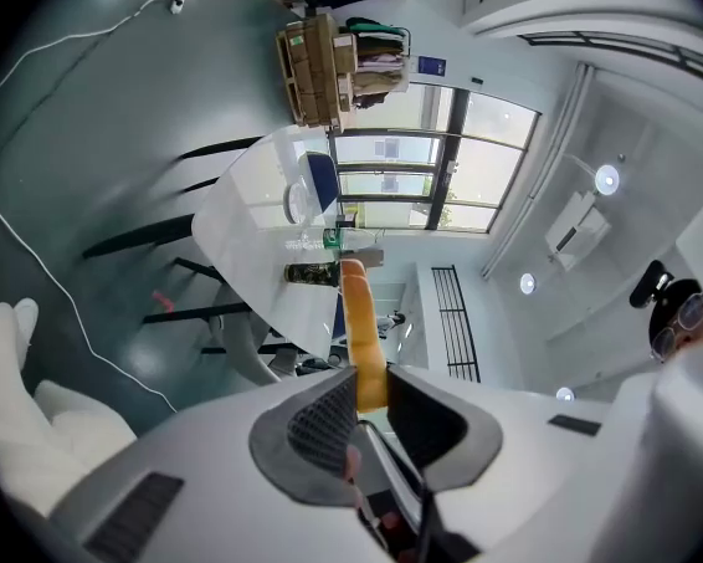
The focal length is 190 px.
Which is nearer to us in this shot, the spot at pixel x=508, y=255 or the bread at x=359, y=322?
The bread at x=359, y=322

